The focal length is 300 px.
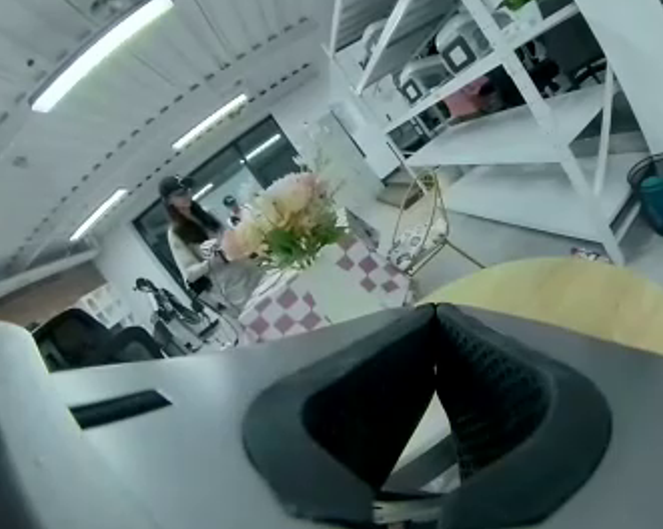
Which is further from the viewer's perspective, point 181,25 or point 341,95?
point 341,95

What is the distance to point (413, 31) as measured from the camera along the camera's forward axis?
4.499 ft

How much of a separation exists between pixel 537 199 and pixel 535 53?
3.610ft

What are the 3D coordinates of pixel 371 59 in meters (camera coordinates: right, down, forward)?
(0.172, -1.211, 1.551)

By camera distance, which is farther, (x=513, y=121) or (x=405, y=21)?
(x=513, y=121)

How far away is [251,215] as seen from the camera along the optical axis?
0.408m

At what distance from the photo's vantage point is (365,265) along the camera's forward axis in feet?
4.220

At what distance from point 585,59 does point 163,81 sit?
3884 millimetres

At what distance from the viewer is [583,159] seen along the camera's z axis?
1246mm

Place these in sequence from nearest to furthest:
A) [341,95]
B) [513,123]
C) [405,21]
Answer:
[405,21] → [513,123] → [341,95]

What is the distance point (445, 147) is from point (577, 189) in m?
1.328

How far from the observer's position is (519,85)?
70.5 cm

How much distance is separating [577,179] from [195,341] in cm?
622.2

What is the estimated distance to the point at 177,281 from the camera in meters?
5.789

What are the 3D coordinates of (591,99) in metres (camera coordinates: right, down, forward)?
(1.080, -0.647, 0.825)

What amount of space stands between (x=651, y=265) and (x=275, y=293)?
1.525 meters

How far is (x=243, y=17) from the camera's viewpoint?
2581mm

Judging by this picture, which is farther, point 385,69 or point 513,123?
point 385,69

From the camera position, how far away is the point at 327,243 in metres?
0.444

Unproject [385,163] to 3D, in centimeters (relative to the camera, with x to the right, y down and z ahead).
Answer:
(82.5, -161.2, 472.4)

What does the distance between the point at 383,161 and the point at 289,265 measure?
4.663 m

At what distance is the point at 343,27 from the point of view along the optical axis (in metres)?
1.757

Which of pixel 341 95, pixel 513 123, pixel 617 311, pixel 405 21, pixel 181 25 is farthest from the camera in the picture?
pixel 341 95
